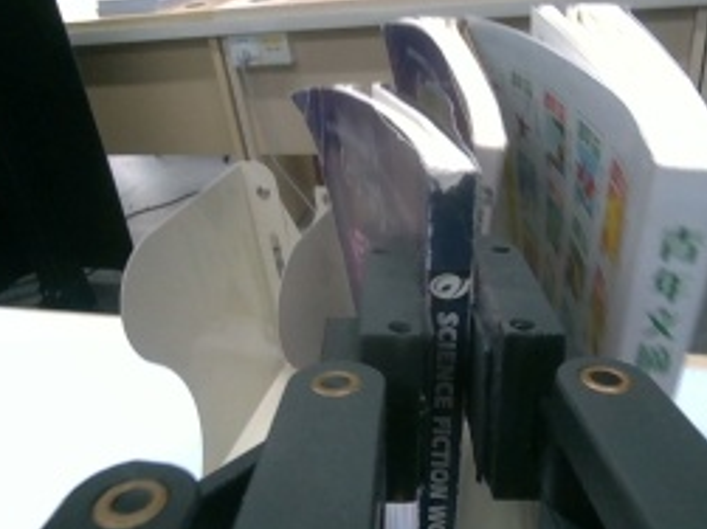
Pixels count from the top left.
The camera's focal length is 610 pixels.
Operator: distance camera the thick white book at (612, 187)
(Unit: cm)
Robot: 17.5
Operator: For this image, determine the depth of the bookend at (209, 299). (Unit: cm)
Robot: 38.8
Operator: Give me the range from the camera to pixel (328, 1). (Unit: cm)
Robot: 146.2
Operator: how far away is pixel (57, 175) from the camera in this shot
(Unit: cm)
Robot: 154.8
